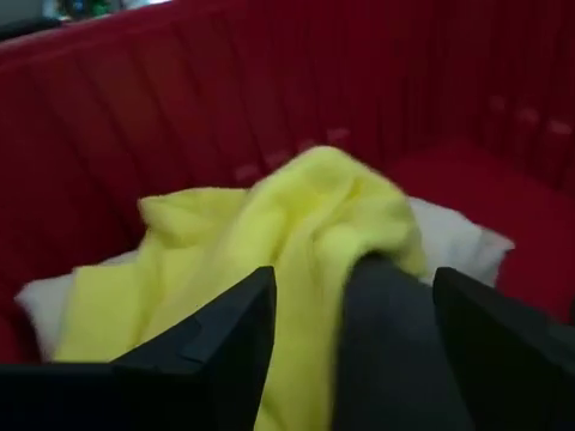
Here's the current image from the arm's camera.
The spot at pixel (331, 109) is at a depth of 0.339 metres.
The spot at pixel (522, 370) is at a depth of 0.065 metres.
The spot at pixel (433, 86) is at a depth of 0.374 metres.
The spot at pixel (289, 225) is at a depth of 0.184 metres.
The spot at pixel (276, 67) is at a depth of 0.302 metres.
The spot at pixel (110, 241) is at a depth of 0.315 metres.
